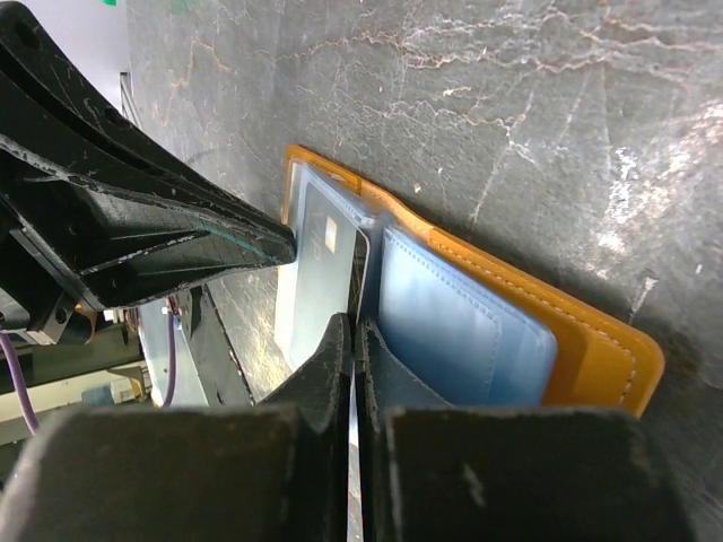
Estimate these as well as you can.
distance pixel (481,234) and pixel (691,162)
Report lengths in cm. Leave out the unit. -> 4.7
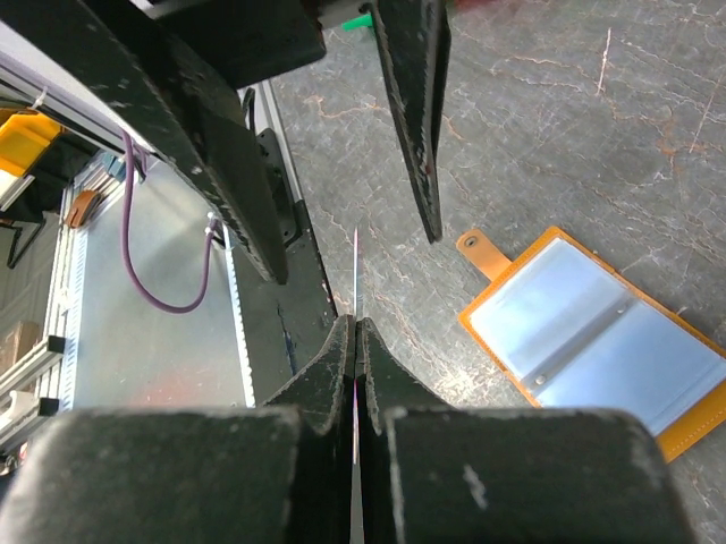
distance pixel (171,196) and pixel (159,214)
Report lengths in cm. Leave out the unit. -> 3.6
